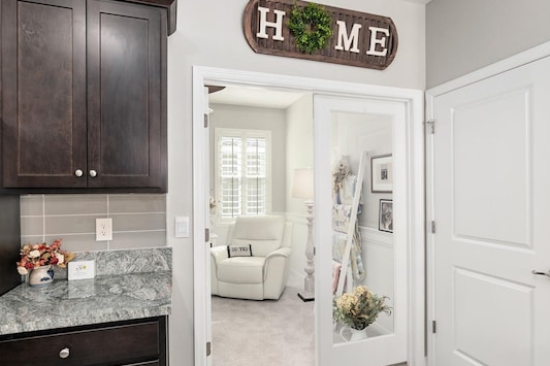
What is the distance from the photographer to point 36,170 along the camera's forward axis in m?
1.57

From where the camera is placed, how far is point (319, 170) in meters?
2.45

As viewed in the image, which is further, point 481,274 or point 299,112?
point 299,112

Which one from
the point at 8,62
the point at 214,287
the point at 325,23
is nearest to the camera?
the point at 8,62

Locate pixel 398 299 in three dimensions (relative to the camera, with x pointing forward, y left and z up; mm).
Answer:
(2604, -928, -874)

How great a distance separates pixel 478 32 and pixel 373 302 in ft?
6.39

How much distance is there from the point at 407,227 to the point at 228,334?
1.86 m

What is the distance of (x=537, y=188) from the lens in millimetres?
1842

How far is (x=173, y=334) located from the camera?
205cm

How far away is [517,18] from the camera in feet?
6.48

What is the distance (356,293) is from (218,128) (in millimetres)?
3628

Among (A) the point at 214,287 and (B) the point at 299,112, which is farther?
(B) the point at 299,112

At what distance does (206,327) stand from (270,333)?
4.15ft

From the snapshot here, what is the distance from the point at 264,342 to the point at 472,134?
2307 millimetres

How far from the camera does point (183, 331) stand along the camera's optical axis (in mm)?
2068

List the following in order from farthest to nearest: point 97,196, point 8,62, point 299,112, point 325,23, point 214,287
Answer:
point 299,112, point 214,287, point 325,23, point 97,196, point 8,62

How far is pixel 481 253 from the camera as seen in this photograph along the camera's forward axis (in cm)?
215

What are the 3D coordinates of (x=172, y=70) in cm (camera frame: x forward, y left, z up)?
(206, 59, 65)

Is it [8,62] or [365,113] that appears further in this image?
[365,113]

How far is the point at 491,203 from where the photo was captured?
2.09 metres

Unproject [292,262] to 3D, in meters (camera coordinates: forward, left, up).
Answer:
(4.86, -0.25, -1.10)

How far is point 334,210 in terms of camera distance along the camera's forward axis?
2.50 m

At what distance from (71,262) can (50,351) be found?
0.62m
